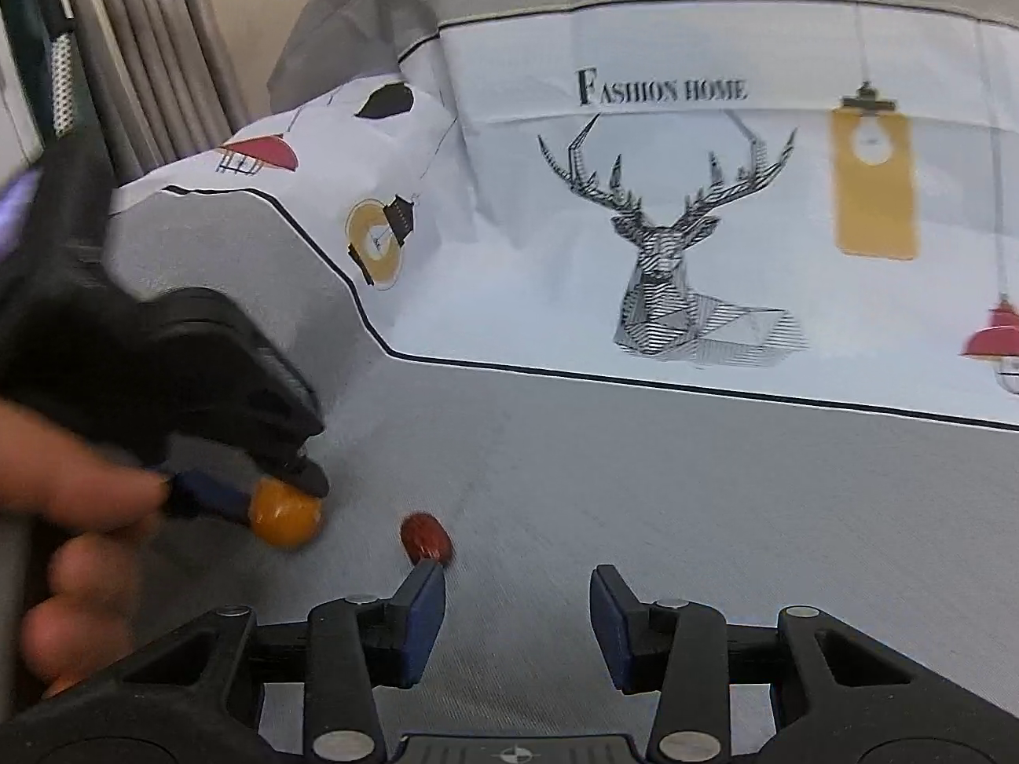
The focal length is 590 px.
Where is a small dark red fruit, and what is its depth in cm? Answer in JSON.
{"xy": [427, 537], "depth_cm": 26.6}
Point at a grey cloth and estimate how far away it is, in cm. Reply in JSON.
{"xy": [760, 509], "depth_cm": 26.0}
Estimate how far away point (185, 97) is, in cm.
65.2
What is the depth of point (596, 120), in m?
0.393
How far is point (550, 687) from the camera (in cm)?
21.8
